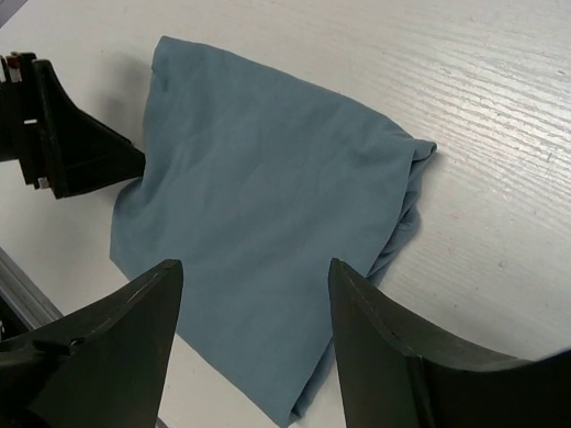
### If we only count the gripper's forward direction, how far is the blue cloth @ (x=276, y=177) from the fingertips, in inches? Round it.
6 inches forward.

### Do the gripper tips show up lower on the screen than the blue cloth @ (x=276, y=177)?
Yes.

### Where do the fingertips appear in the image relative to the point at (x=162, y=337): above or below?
Above.

